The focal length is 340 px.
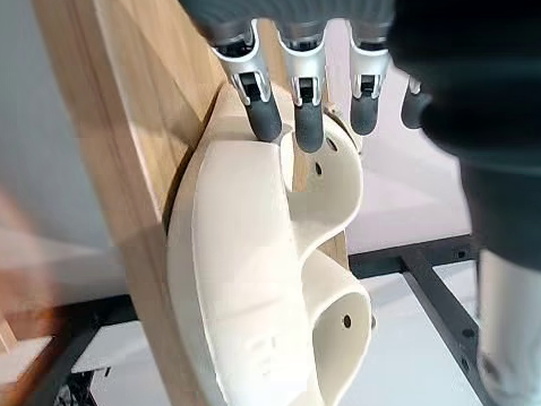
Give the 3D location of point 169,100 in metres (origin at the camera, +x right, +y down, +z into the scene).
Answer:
(-0.029, -0.030, 0.104)

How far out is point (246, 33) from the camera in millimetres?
87

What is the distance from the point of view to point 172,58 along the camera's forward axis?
110 mm

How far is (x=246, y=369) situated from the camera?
8.9 cm

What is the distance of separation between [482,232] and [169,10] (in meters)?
0.12

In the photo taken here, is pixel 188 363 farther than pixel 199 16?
Yes

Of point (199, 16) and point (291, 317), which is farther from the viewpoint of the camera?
point (291, 317)

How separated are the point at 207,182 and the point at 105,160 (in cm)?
3.1

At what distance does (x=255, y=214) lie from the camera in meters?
0.11

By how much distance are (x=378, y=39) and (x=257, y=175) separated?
0.06m

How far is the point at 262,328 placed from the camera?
9.1cm

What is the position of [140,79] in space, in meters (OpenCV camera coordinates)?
(-0.029, -0.029, 0.084)

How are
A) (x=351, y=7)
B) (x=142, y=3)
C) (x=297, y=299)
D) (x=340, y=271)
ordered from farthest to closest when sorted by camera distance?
(x=340, y=271), (x=297, y=299), (x=142, y=3), (x=351, y=7)

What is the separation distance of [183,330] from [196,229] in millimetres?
26

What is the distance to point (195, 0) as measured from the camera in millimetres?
68

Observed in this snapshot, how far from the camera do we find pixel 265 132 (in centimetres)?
13.6

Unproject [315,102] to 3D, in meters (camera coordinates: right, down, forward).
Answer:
(0.018, -0.040, 0.133)

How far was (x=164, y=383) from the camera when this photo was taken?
0.339 ft

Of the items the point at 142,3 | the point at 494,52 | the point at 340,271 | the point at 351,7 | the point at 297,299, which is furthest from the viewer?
the point at 340,271

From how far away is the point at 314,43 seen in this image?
100 millimetres

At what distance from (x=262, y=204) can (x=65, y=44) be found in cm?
6.3

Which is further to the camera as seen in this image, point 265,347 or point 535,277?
point 265,347
